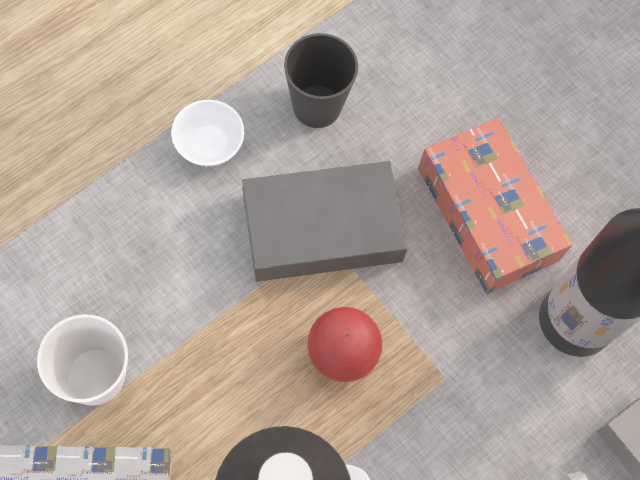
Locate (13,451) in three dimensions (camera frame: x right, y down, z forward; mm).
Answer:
(-316, 218, 1094)

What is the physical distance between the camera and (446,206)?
122.4cm

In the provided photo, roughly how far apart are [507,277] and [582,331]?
0.357 feet

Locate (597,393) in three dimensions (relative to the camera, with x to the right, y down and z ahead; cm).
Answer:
(30.9, 17.1, 118.4)

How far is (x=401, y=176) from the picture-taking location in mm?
1263

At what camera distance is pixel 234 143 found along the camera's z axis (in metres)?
1.254

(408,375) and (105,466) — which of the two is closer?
(105,466)

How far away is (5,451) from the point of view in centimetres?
109.4

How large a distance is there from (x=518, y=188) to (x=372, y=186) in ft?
0.542

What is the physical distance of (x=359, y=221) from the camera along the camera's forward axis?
119.0 centimetres

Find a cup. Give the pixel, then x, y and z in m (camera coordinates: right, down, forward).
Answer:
[319, 76], at (-0.001, -0.197, 1.278)

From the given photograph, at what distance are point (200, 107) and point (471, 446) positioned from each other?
0.499m

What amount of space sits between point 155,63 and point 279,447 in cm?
160.8

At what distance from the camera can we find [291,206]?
1192 mm

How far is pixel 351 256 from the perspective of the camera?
3.860ft

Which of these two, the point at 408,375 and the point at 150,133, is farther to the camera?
the point at 150,133

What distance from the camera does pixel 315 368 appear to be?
3.863ft

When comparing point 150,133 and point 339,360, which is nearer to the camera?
point 339,360
